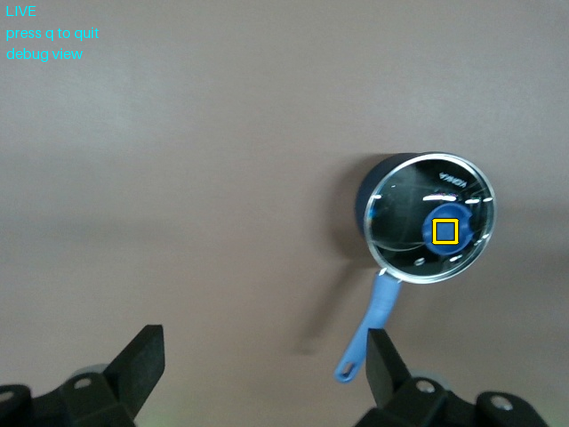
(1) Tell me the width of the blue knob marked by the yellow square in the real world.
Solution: I'd say 5.8 centimetres.
